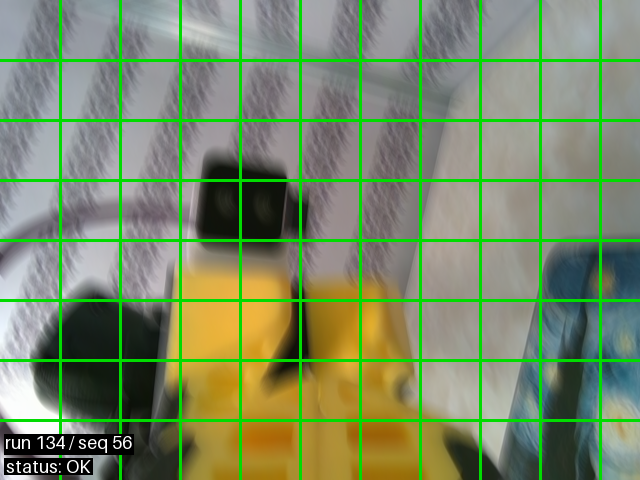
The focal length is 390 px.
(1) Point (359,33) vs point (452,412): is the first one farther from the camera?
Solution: Yes.
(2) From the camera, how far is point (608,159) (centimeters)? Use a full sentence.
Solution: The distance from the camera to point (608,159) is 28.4 cm.
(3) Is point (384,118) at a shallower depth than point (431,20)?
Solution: No.
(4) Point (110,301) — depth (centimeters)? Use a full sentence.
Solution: The photo places point (110,301) at a depth of 22.5 cm.
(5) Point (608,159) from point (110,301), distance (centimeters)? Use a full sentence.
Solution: The vector from point (608,159) to point (110,301) has a length of 34.9 cm.
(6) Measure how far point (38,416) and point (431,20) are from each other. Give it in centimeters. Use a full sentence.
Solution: Point (431,20) lies at a distance from point (38,416) of about 90.8 cm.
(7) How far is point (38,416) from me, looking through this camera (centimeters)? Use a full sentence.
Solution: Point (38,416) lies at roughly 66.8 cm from the camera.
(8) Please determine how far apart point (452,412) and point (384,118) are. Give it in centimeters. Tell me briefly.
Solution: Straight-line distance, point (452,412) to point (384,118): 54.4 cm.
